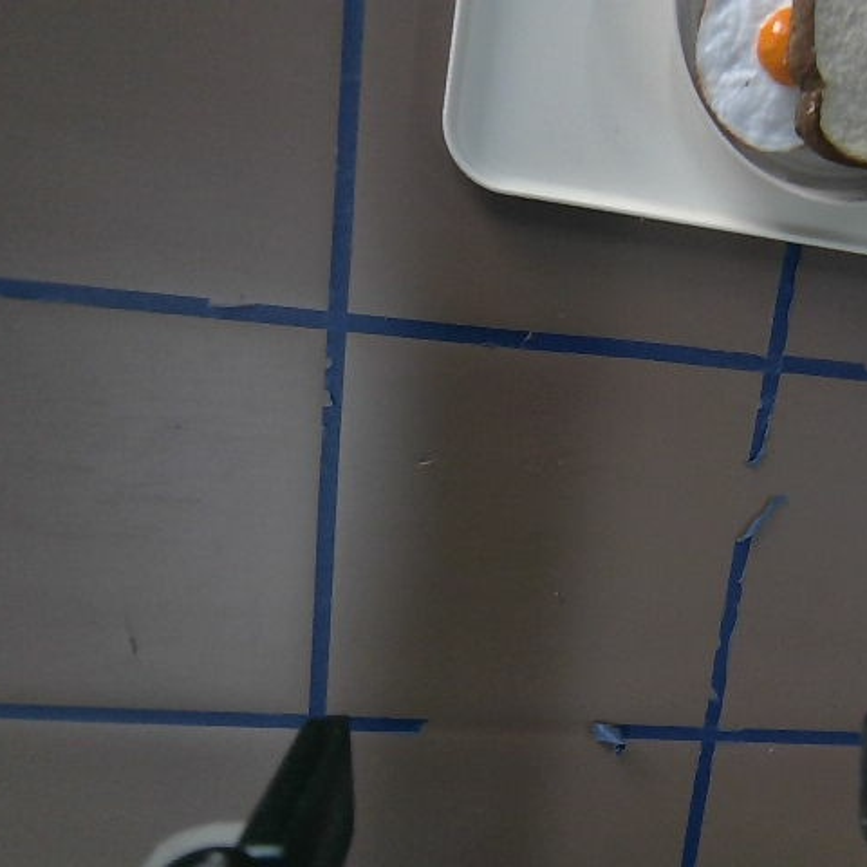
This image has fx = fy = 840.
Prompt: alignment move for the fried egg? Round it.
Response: 9cm right, 20cm up

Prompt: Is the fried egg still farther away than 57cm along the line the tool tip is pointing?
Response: No

